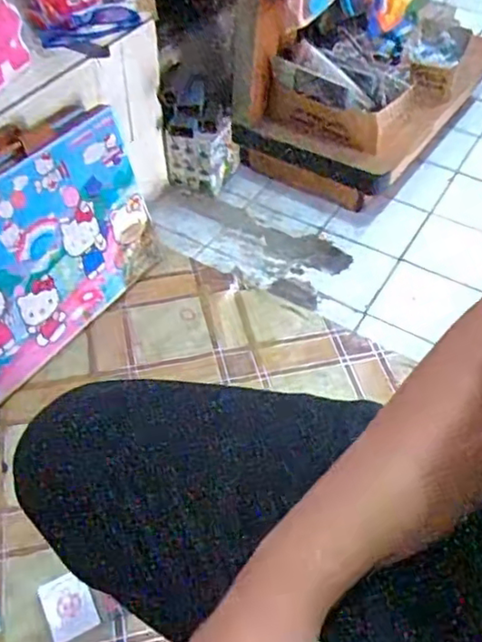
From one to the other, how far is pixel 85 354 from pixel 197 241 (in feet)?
1.326

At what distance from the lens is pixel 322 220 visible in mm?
1516

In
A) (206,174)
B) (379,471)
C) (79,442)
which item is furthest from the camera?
(206,174)

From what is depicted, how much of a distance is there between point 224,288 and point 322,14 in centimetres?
60.7

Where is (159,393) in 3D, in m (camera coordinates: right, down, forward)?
(-0.066, 0.059, 0.509)

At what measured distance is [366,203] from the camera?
1.550m

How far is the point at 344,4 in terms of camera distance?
132.0 centimetres

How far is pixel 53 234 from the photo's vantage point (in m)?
1.147

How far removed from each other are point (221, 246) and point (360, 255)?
0.327 metres

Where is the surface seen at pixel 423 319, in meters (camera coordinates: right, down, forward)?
(0.383, -0.003, 1.290)

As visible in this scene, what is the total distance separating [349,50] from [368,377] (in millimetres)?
773

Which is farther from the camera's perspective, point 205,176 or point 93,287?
point 205,176

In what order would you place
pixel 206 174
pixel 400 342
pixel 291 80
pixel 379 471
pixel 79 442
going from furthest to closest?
pixel 206 174 > pixel 291 80 > pixel 400 342 > pixel 79 442 > pixel 379 471

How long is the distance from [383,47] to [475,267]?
0.587m

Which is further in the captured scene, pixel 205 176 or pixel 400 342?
pixel 205 176

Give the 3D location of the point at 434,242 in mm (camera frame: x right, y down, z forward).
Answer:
(459, -186, 1459)

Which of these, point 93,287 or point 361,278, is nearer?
point 93,287

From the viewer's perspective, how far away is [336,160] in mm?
1418

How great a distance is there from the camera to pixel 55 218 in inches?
44.94

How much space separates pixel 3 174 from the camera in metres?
1.030

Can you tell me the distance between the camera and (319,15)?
4.251 feet

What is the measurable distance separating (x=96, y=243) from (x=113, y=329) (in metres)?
0.175

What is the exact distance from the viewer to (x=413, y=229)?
1501 mm
